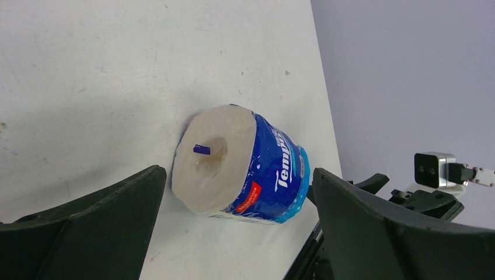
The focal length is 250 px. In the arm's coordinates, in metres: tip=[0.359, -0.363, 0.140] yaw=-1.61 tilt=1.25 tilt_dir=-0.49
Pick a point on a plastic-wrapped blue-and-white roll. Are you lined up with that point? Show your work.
Plastic-wrapped blue-and-white roll: pixel (241, 171)
Going straight down, the gripper lands at: (129, 172)
Gap right in the image: about 0.044 m
Gap up in the image: about 0.001 m
Image right, in the arm's axes = (cos(yaw), sin(yaw)) = (cos(-1.61), sin(-1.61)) = (-0.039, -0.999)
Image up, in the arm's axes = (-sin(yaw), cos(yaw)) = (0.999, -0.039)
Move = gap right * image right + gap up * image up = 0.044 * (-0.039, -0.999) + 0.001 * (0.999, -0.039) = (-0.001, -0.044) m
Goal = tip + move = (0.359, -0.363) + (-0.001, -0.044) = (0.358, -0.407) m
Distance to move = sqrt((-0.001)^2 + (-0.044)^2) = 0.044 m
Lined up (within 0.02 m)? 0.044 >= 0.02, so no
